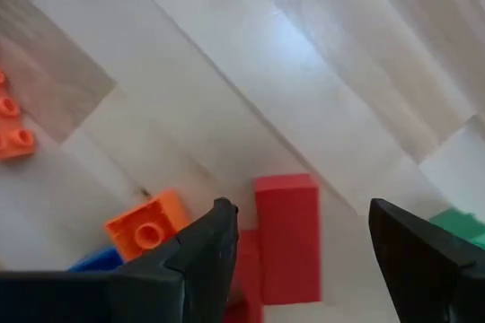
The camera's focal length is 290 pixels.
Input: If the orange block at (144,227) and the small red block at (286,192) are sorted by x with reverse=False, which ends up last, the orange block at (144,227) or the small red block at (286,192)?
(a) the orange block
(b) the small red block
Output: b
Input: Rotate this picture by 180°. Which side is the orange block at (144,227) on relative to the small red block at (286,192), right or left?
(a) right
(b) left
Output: a
